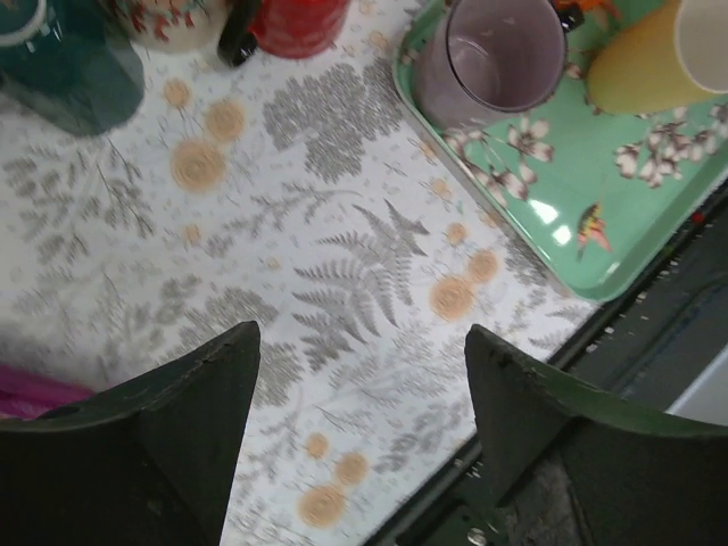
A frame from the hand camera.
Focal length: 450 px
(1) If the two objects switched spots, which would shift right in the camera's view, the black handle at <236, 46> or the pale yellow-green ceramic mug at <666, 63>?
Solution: the black handle
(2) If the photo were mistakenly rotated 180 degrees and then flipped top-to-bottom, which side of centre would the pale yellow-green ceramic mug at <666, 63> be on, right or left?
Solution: left
